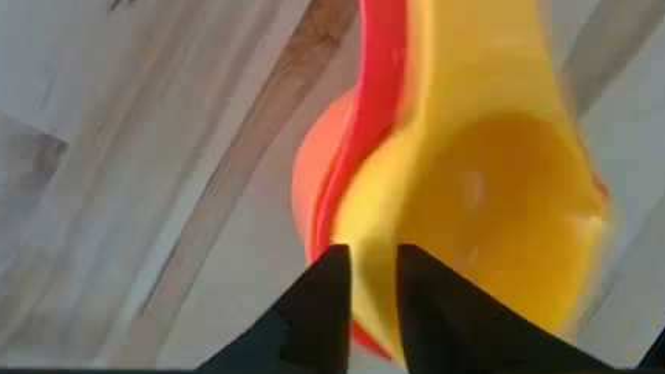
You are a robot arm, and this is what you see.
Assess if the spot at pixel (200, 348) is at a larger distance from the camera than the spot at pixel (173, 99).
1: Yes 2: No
1
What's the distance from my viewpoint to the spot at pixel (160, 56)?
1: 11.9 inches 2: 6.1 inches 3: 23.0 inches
2
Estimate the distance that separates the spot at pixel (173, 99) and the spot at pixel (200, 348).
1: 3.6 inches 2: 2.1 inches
1
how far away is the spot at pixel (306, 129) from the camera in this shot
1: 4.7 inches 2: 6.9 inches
2
